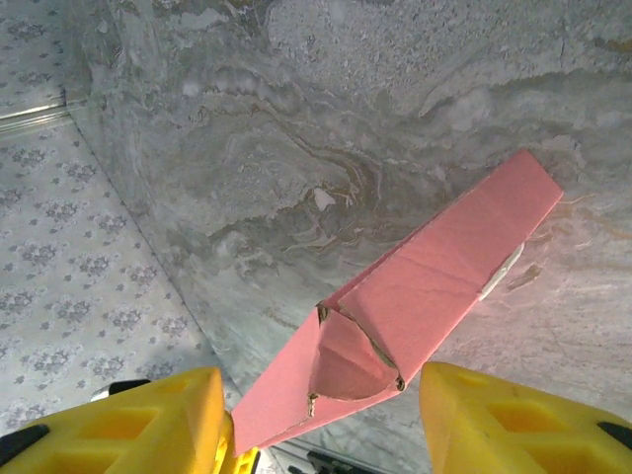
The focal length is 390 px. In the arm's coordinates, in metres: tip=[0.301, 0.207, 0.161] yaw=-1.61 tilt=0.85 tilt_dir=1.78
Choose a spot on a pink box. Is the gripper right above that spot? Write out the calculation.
Pink box: at (454, 257)
Where the gripper would land: (371, 341)
Gap right in the picture ~ -0.002 m
Gap up in the picture ~ 0.003 m
Picture right, in the arm's axes = (cos(yaw), sin(yaw)) = (cos(-1.61), sin(-1.61)) = (-0.039, -0.999)
Picture up, in the arm's axes = (-sin(yaw), cos(yaw)) = (0.999, -0.039)
Move = gap right * picture right + gap up * picture up = -0.002 * (-0.039, -0.999) + 0.003 * (0.999, -0.039) = (0.003, 0.002) m
Goal = tip + move = (0.301, 0.207) + (0.003, 0.002) = (0.304, 0.209) m
Length of the move = sqrt(0.003**2 + 0.002**2) = 0.004 m
Lined up (within 0.02 m)? 0.004 < 0.02, so yes
